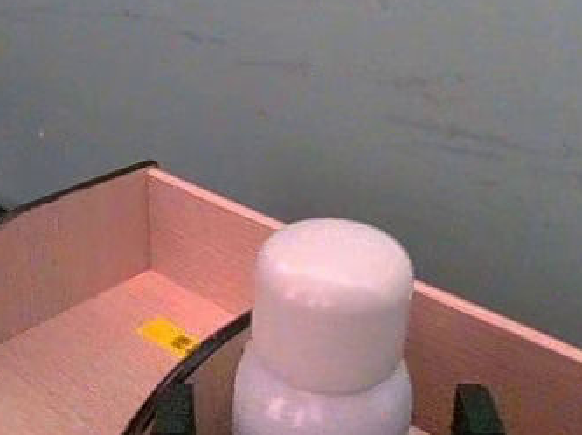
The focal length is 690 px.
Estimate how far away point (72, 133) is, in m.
0.483
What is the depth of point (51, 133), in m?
0.499
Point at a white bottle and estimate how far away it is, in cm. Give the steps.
Location: (322, 397)
Edge pixels: (233, 386), (411, 389)
Size in pixels = sqrt((411 - 233)^2 + (389 - 386)^2) = 178 px
Physical size: about 4.2 cm
Distance = focal length * physical size / size in pixels = 690 * 4.2 / 178 = 16.3 cm
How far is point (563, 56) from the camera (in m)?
0.271
